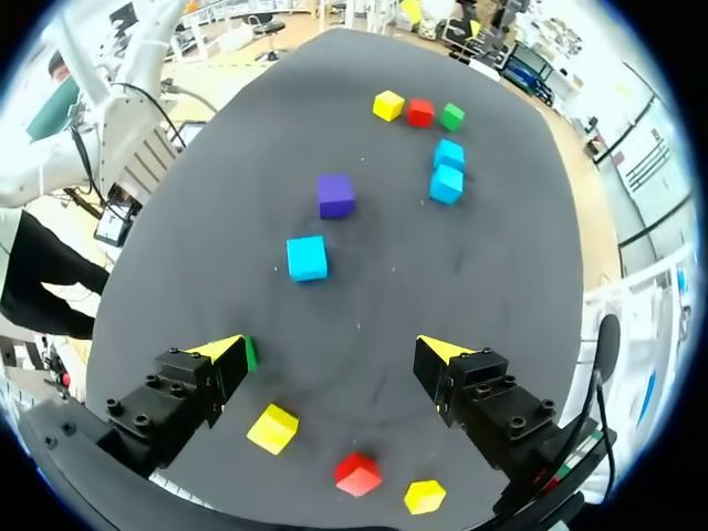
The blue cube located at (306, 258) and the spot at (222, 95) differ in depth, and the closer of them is the blue cube located at (306, 258).
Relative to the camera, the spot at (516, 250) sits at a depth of 23.7 cm.
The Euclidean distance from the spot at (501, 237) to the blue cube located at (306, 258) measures 23.8 cm.
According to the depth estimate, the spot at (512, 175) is 27.9 cm from the camera.
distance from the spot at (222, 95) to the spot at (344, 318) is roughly 202.5 cm
